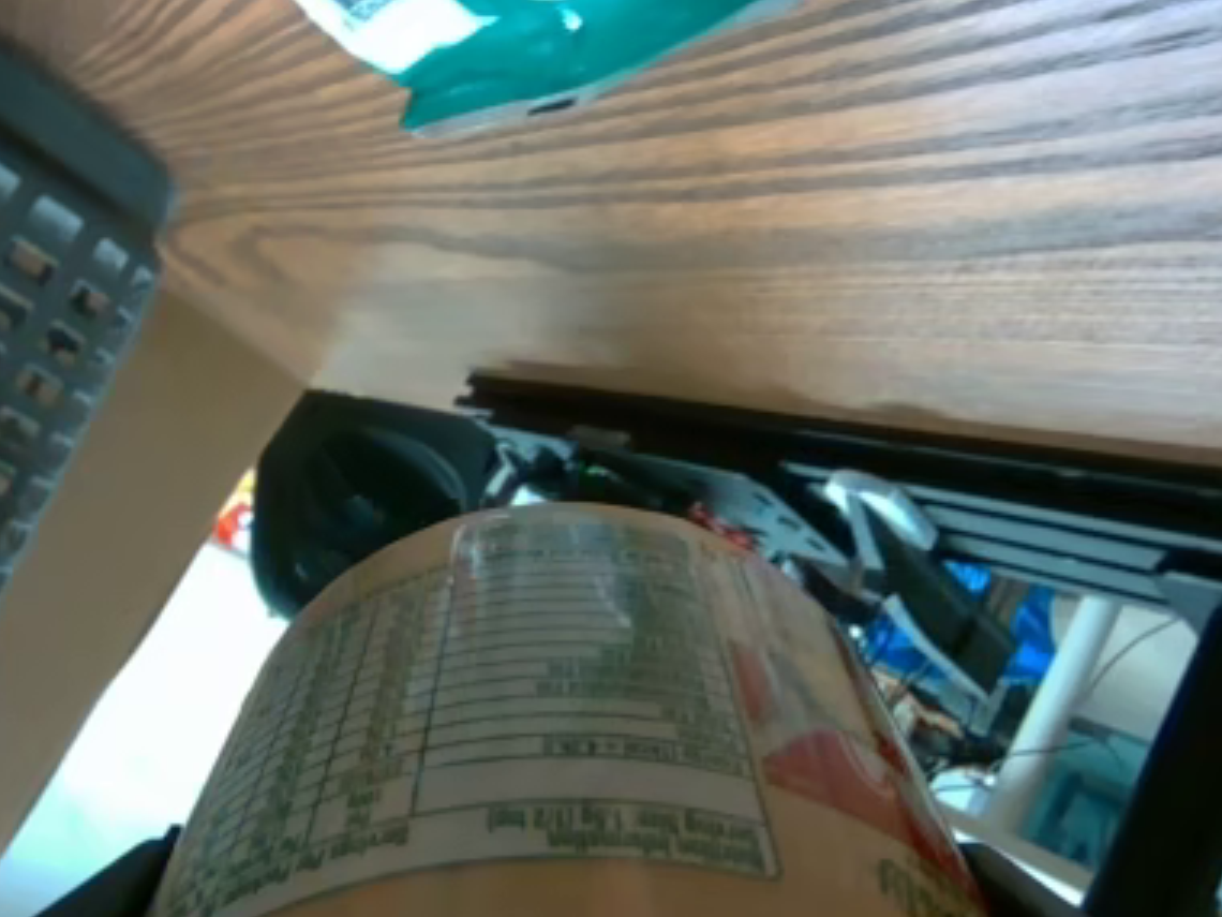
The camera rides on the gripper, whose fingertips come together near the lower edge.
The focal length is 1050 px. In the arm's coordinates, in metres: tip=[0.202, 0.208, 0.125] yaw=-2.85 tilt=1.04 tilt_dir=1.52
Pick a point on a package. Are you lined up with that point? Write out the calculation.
Package: pixel (503, 17)
Going straight down, the gripper lands at: (734, 587)
Error right in the image ~ -0.085 m
Error up in the image ~ -0.082 m (measured in the arm's xy plane; from this camera angle, the point appears above the landing spot)
Image right, in the arm's axes = (cos(yaw), sin(yaw)) = (cos(-2.85), sin(-2.85)) = (-0.958, -0.287)
Image up, in the arm's axes = (-sin(yaw), cos(yaw)) = (0.287, -0.958)
Move = error right * image right + error up * image up = -0.085 * (-0.958, -0.287) + (-0.082) * (0.287, -0.958) = (0.058, 0.103) m
Goal = tip + move = (0.202, 0.208) + (0.058, 0.103) = (0.260, 0.311) m
Length of the move = sqrt(0.058**2 + 0.103**2) = 0.118 m
Lined up (within 0.02 m)? 0.118 >= 0.02, so no
